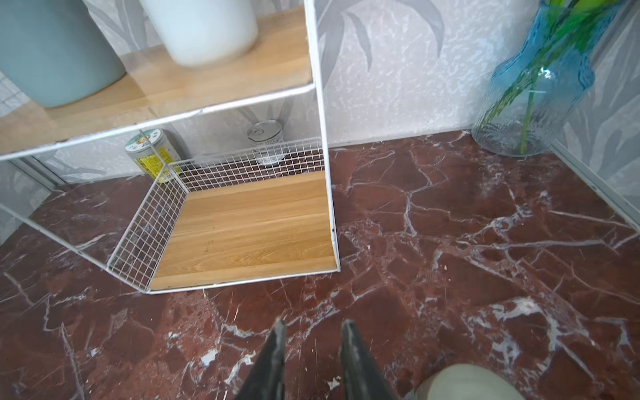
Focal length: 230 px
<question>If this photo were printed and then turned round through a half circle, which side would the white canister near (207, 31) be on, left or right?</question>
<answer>Right.</answer>
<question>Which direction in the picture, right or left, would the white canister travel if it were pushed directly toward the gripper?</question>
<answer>Right.</answer>
